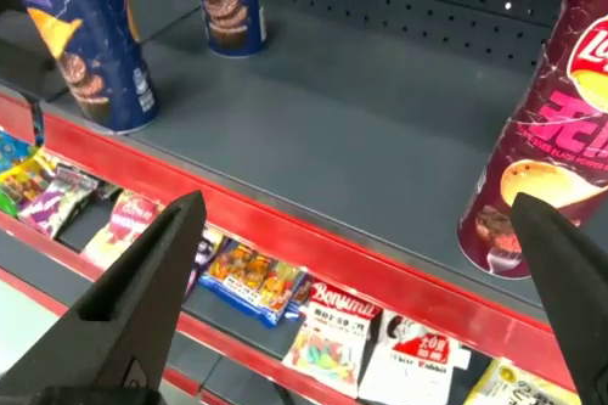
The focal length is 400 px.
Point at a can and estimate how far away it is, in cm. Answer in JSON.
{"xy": [88, 31], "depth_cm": 27.4}
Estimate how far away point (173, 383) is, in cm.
101.0
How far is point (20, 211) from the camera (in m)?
0.815
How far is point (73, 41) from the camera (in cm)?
28.0
